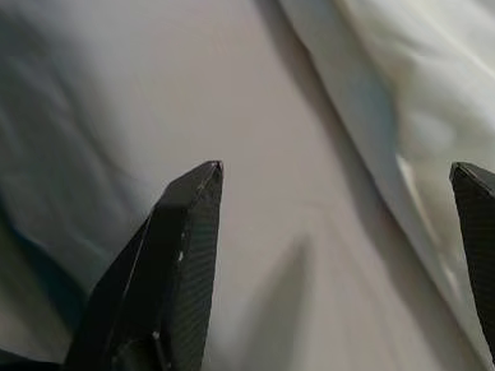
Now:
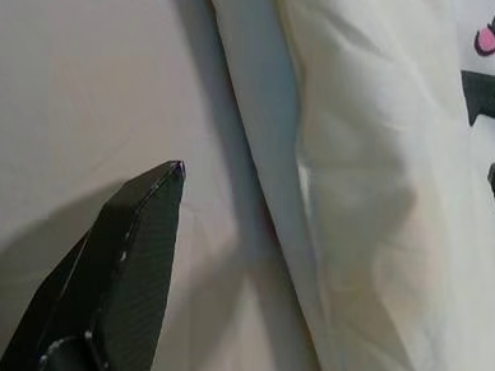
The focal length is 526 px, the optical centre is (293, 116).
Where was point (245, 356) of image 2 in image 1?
[393, 331]
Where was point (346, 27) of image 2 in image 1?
[416, 43]
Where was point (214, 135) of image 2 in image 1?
[329, 149]
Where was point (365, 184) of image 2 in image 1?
hidden
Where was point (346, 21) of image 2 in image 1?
[415, 37]
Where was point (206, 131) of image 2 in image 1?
[321, 148]
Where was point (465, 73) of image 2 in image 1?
out of view
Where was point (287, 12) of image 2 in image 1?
[362, 42]
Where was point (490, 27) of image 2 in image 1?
out of view
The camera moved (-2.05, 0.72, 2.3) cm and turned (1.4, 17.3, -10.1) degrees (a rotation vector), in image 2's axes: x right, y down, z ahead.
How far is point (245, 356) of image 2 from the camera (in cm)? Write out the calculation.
In image 1: (393, 331)
Lens distortion: small
Without the rotation = (393, 331) rotated by (-1.4, -17.3, 10.1) degrees = (193, 346)
Parallax in x = 193 − 245 = -52 px
Pixels from centre = 193 − 293 = -100 px
Depth = (focal length × move right − pixels from centre × move ahead) ÷ parallax = (526 × (-2.05) − (-100) × 2.3) ÷ (-52) = (-1078.3 − (-230)) ÷ (-52) = -848.3 ÷ (-52) = 16.3 cm
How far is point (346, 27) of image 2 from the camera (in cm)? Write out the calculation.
In image 1: (416, 43)
Lens distortion: small
Without the rotation = (416, 43) rotated by (-1.4, -17.3, 10.1) degrees = (265, 66)
Parallax in x = 265 − 346 = -81 px
Pixels from centre = 265 − 293 = -28 px
Depth = (focal length × move right − pixels from centre × move ahead) ÷ parallax = (526 × (-2.05) − (-28) × 2.3) ÷ (-81) = (-1078.3 − (-64.4)) ÷ (-81) = -1013.9 ÷ (-81) = 12.5 cm
